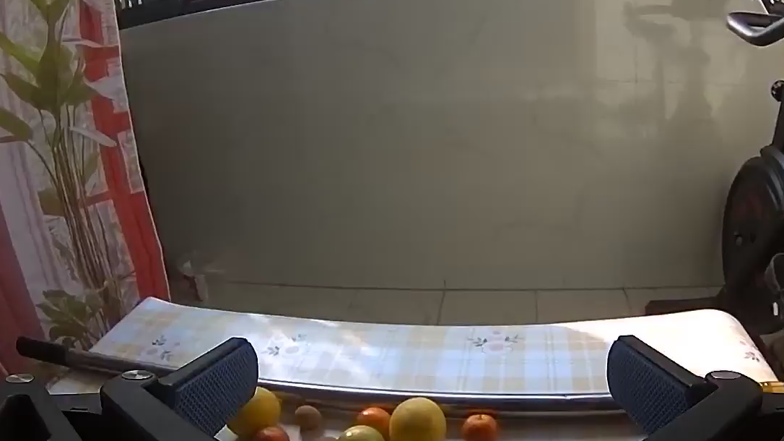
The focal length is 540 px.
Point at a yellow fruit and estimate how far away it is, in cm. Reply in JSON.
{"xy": [419, 418], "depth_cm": 49.4}
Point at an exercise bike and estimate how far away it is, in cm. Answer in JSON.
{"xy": [780, 285], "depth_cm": 81.1}
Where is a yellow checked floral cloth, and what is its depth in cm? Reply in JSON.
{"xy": [543, 357], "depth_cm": 64.7}
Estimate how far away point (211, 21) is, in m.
1.584
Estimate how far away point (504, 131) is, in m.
1.583
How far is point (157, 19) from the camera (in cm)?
162.0
